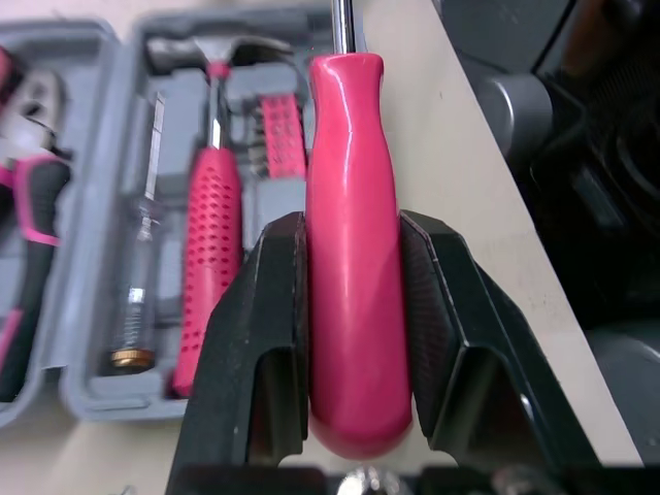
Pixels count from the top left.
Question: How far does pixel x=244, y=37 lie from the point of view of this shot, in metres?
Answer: It's about 0.200 m away.

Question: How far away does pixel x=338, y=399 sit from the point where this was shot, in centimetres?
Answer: Roughly 6.9 cm.

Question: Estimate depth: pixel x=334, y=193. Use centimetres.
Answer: The camera is 8.3 cm from pixel x=334, y=193.

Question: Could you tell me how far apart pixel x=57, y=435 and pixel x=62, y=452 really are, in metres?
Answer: I'd say 0.006 m.

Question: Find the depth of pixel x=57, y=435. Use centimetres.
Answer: Somewhere near 13.3 cm.

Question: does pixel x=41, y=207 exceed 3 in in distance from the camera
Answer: yep

